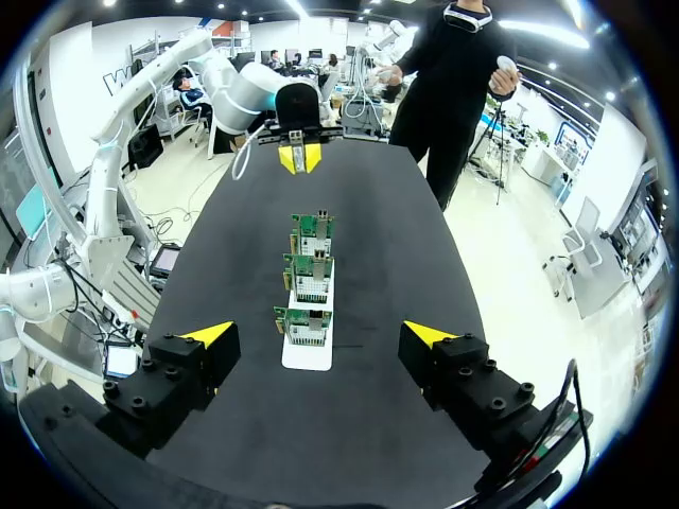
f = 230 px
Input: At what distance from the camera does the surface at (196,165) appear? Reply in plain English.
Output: Measured from the camera, the surface at (196,165) is 211.9 centimetres away.
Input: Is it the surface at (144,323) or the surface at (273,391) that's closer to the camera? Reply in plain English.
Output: For the surface at (144,323) versus the surface at (273,391), closer to the camera is the surface at (273,391).
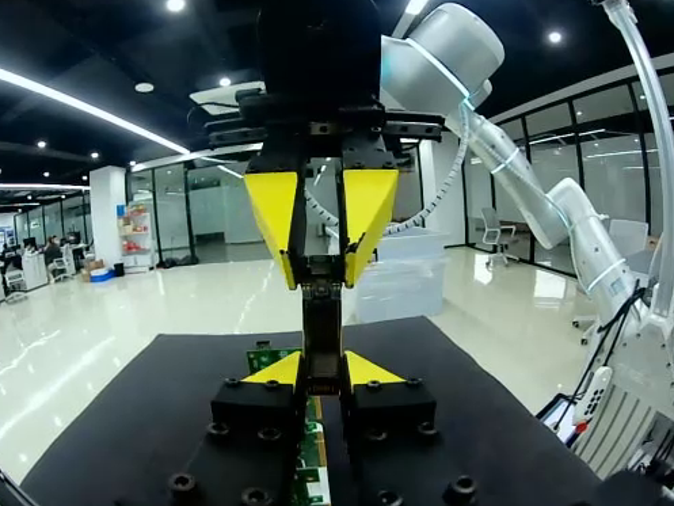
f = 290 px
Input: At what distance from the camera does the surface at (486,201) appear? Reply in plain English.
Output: Measured from the camera, the surface at (486,201) is 485.7 centimetres away.
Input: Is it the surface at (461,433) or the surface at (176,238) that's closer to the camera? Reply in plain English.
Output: For the surface at (461,433) versus the surface at (176,238), closer to the camera is the surface at (461,433).
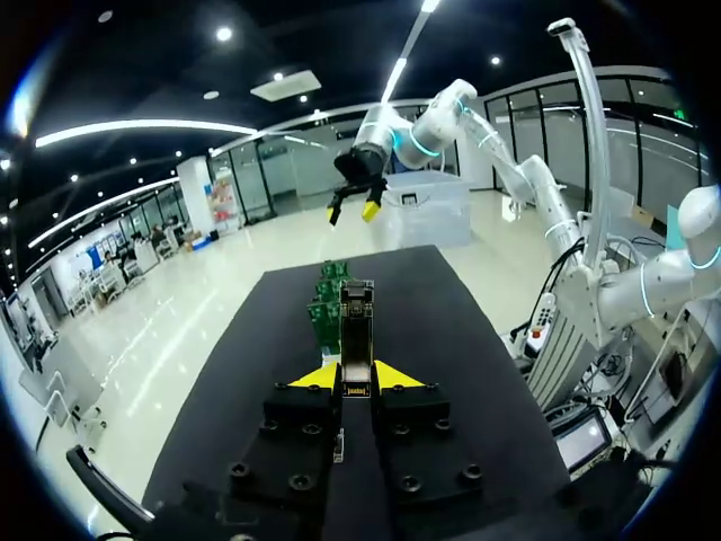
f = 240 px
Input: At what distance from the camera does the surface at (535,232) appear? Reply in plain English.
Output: Measured from the camera, the surface at (535,232) is 277.8 centimetres away.
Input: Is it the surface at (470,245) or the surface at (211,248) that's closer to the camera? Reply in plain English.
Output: For the surface at (470,245) versus the surface at (211,248), closer to the camera is the surface at (470,245).
